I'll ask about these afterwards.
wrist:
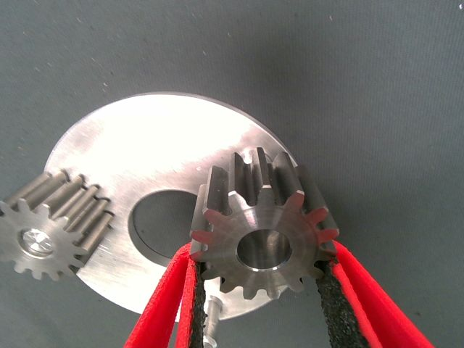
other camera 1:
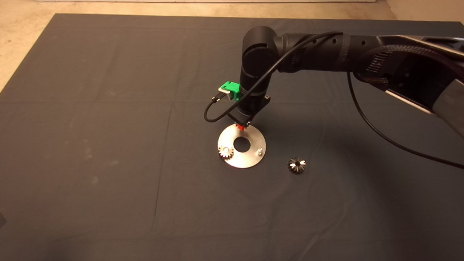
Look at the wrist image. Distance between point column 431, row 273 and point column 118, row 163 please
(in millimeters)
About 179 mm

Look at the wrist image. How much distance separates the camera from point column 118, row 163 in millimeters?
About 124 mm

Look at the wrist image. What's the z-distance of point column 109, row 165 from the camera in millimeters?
About 125 mm

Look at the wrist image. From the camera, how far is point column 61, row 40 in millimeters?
About 111 mm

